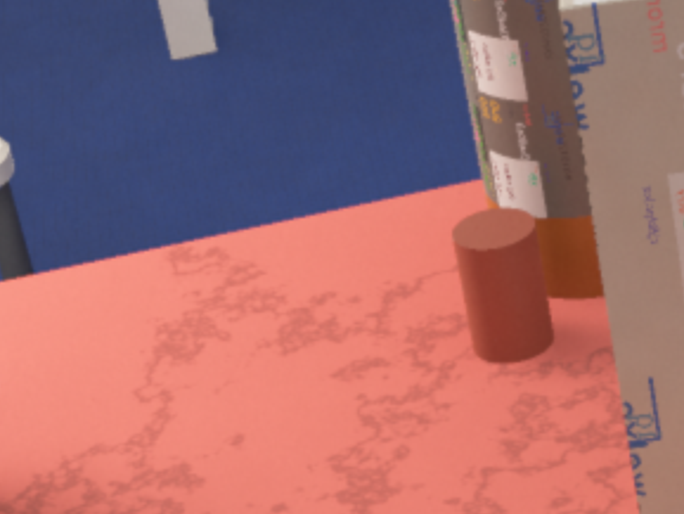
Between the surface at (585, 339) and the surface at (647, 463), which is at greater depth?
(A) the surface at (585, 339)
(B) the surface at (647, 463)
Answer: (A) the surface at (585, 339)
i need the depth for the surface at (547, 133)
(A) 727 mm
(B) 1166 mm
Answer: (B) 1166 mm
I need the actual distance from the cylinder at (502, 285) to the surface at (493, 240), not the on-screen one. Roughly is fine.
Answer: 19 mm.
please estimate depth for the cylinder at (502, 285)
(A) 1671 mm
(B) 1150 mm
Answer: (B) 1150 mm
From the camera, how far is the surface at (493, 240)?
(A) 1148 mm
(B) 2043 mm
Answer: (A) 1148 mm
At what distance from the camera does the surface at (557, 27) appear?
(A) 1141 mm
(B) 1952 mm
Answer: (A) 1141 mm
